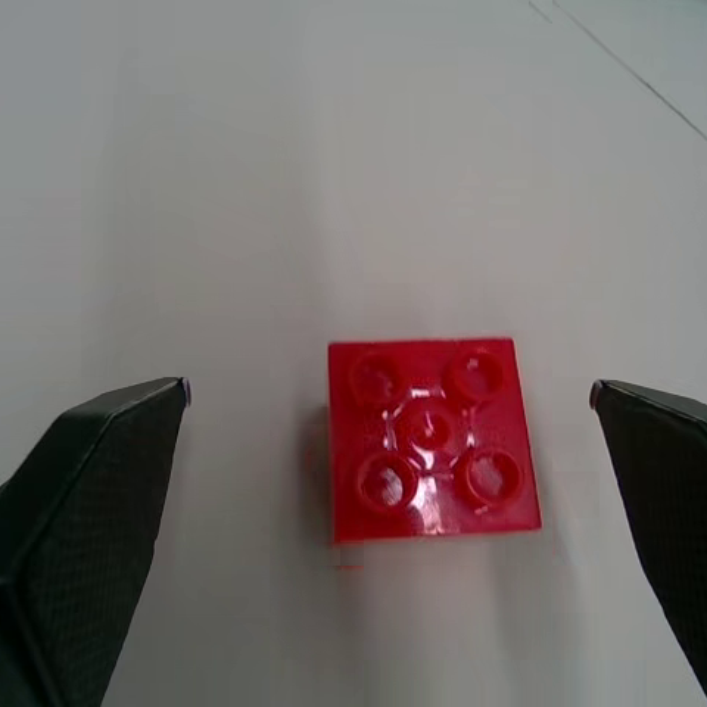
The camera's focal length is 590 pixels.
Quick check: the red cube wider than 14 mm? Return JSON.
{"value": true}
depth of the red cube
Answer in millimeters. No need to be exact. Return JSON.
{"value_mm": 96}
